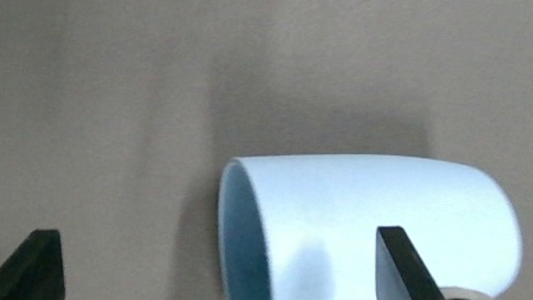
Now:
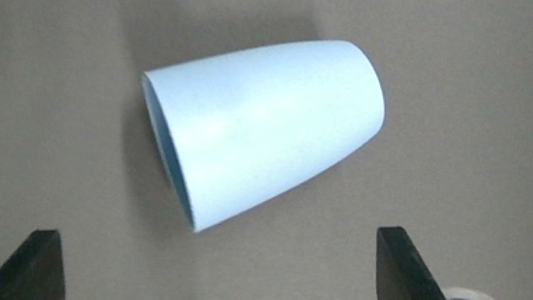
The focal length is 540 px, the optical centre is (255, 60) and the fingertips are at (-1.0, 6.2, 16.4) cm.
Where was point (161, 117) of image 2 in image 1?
[253, 216]
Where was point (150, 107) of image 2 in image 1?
[225, 196]
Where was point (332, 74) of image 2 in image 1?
[465, 206]
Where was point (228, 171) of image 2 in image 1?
out of view
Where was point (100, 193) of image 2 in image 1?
[138, 284]
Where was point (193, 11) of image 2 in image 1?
[291, 94]
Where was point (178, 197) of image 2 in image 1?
out of view
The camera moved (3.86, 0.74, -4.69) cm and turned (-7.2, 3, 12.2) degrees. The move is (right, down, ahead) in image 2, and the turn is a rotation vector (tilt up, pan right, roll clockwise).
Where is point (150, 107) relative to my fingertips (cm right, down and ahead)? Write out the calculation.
In image 1: (225, 196)
Lens distortion: small
Corrected for the turn = (225, 196) rotated by (7.2, -3, -12.2) degrees = (220, 133)
Shift in x = 220 − 150 = 70 px
Pixels from centre = 220 − 255 = -35 px
Depth = (focal length × move right − pixels from centre × move ahead) ÷ shift = (540 × 3.86 − (-35) × (-4.69)) ÷ 70 = (2084.4 − 164.15) ÷ 70 = 1920.25 ÷ 70 = 27.4 cm
Right of the camera = (x − centre x) × depth ÷ focal length = (150 − 255) × 27.4 ÷ 540 = -5.3 cm
Down from the camera = (y − centre y) × depth ÷ focal length = (107 − 60) × 27.4 ÷ 540 = 2.4 cm
From the fingertips = (right, down, depth) − fingertips = (-5.3, 2.4, 27.4) − (-1.0, 6.2, 16.4) = (-4.3, -3.8, 11.0) cm
Would closing now pinch that exact spot? no
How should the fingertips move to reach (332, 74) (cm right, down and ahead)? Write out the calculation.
In image 1: (465, 206)
Lens distortion: small
Corrected for the turn = (465, 206) rotated by (7.2, -3, -12.2) degrees = (447, 91)
Shift in x = 447 − 332 = 115 px
Pixels from centre = 447 − 255 = 192 px
Depth = (focal length × move right − pixels from centre × move ahead) ÷ shift = (540 × 3.86 − 192 × (-4.69)) ÷ 115 = (2084.4 − (-900.48)) ÷ 115 = 2984.88 ÷ 115 = 26.0 cm
Right of the camera = (x − centre x) × depth ÷ focal length = (332 − 255) × 26.0 ÷ 540 = 3.7 cm
Down from the camera = (y − centre y) × depth ÷ focal length = (74 − 60) × 26.0 ÷ 540 = 0.7 cm
From the fingertips = (right, down, depth) − fingertips = (3.7, 0.7, 26.0) − (-1.0, 6.2, 16.4) = (4.7, -5.5, 9.6) cm
Would closing now pinch that exact spot? no
